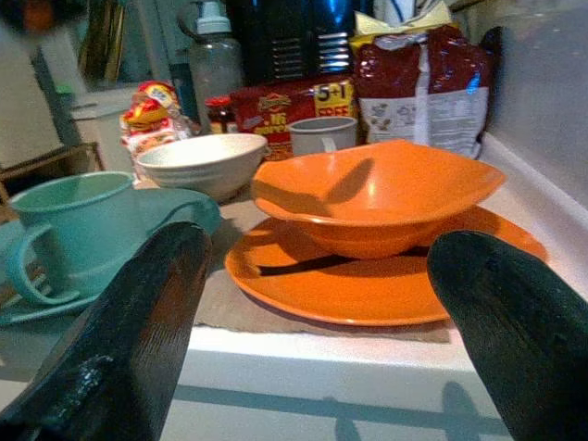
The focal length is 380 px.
Relative to the camera, the surface at x=163, y=220 sits at a depth of 0.390 m.
Subtracting the depth of the surface at x=258, y=429 from that of the surface at x=243, y=65 gives 0.383 m.
By my estimate, the surface at x=529, y=220 is 0.314 m from the camera.
The surface at x=301, y=117 is at a depth of 0.517 m.
